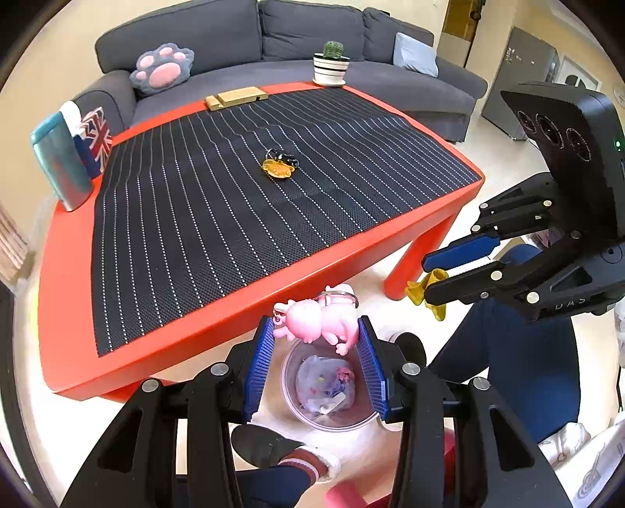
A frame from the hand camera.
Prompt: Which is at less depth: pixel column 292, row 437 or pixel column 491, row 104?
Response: pixel column 292, row 437

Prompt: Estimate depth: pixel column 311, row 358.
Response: 572 mm

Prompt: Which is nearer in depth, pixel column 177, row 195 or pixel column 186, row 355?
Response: pixel column 186, row 355

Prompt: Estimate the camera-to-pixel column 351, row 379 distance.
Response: 544 mm

